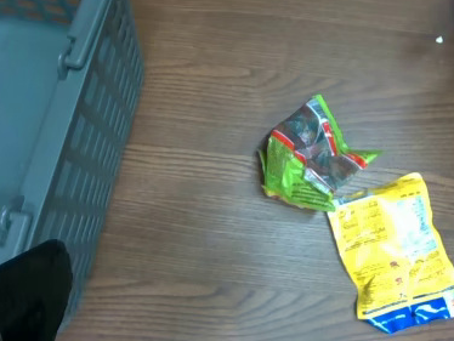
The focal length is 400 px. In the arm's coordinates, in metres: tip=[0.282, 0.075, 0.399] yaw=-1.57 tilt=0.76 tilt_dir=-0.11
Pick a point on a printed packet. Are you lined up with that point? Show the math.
Printed packet: pixel (398, 266)
Spot straight below the gripper: (236, 249)
Error right in the image ≈ 0.197 m
Error up in the image ≈ -0.019 m
Image right, in the arm's axes = (cos(yaw), sin(yaw)) = (cos(-1.57), sin(-1.57)) = (0.001, -1.000)
Image up, in the arm's axes = (-sin(yaw), cos(yaw)) = (1.000, 0.001)
Move = error right × image right + error up × image up = 0.197 × (0.001, -1.000) + (-0.019) × (1.000, 0.001) = (-0.019, -0.197) m
Goal = tip + move = (0.282, 0.075) + (-0.019, -0.197) = (0.263, -0.122) m
Length of the move = √((-0.019)² + (-0.197)²) = 0.198 m
Lined up (within 0.02 m)? 0.198 ≥ 0.02, so no
